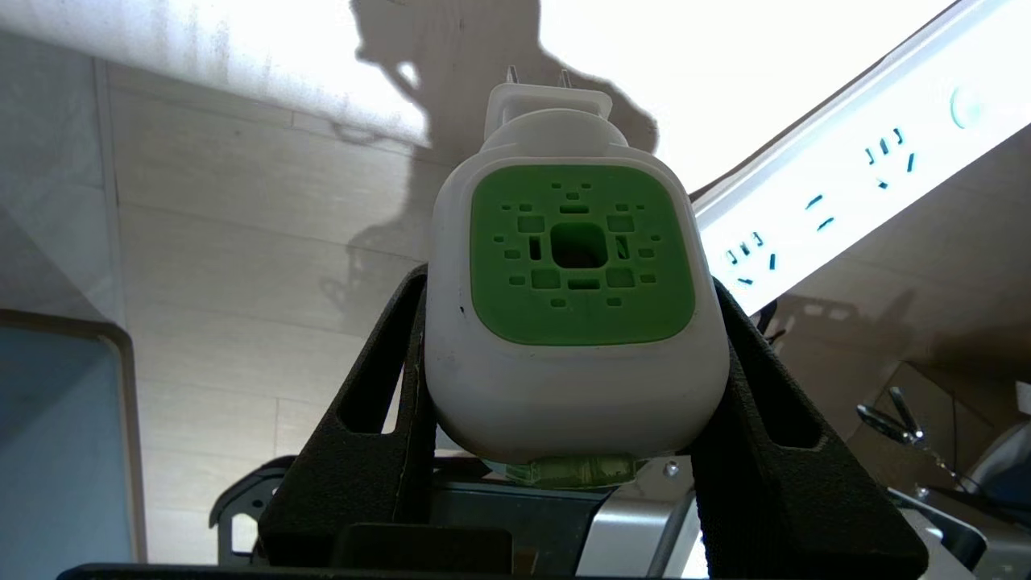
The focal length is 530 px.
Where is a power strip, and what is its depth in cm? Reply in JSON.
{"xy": [846, 190], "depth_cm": 21.6}
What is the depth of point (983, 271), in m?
1.126
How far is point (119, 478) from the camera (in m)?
1.069
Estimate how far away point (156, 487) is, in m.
1.156
